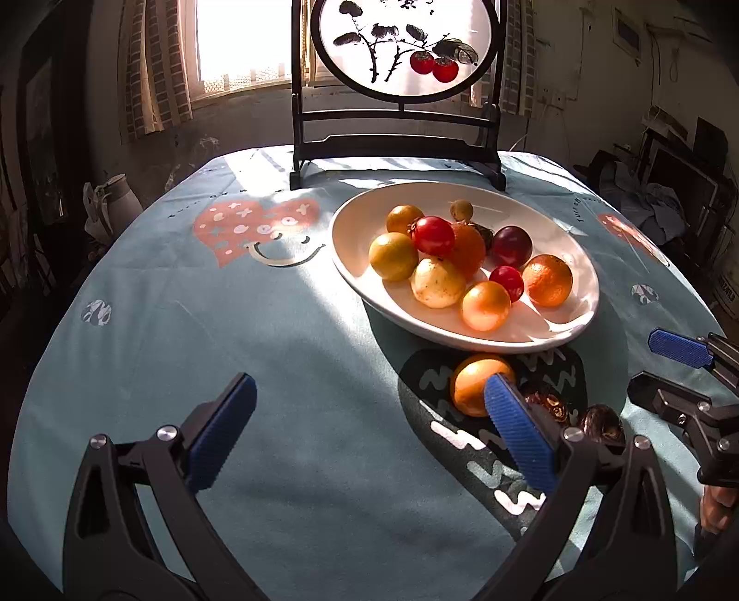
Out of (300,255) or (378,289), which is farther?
(300,255)

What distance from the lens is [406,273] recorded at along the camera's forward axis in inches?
8.31

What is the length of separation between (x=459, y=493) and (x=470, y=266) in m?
0.16

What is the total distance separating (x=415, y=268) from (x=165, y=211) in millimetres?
366

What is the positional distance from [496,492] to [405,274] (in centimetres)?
16.2

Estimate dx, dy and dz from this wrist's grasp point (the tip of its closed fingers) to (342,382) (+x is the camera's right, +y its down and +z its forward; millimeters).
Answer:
(-16, 20, 37)

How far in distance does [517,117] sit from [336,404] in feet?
4.07

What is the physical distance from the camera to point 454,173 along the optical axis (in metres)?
0.44

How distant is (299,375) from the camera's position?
0.17m

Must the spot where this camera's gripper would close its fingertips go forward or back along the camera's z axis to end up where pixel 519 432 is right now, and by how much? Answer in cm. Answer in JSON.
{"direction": "back", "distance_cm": 5.2}

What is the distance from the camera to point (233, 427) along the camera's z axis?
0.278 ft

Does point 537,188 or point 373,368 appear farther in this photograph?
point 537,188

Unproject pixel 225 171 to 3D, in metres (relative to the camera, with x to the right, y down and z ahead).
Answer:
(-0.280, -0.235, 0.462)

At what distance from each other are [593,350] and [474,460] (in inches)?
5.76

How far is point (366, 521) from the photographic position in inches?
4.25

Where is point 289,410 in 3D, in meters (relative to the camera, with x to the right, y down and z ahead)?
(-0.047, 0.069, 0.153)

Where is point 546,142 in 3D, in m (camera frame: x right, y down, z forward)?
(0.783, -0.668, 0.949)

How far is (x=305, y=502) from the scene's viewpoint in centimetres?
11.3

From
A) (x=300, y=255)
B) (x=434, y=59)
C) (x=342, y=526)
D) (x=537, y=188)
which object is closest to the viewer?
(x=342, y=526)

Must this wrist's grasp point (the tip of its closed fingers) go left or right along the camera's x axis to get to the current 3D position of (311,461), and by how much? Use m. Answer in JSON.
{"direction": "left", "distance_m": 0.031}

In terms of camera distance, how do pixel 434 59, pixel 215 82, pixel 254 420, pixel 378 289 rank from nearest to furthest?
1. pixel 254 420
2. pixel 378 289
3. pixel 434 59
4. pixel 215 82

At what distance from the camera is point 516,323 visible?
196 mm

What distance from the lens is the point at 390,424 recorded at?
149 millimetres

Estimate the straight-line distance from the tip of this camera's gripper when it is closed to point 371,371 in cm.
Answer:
4.6

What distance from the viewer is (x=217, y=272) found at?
23.7cm

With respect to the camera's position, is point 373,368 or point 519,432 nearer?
point 519,432
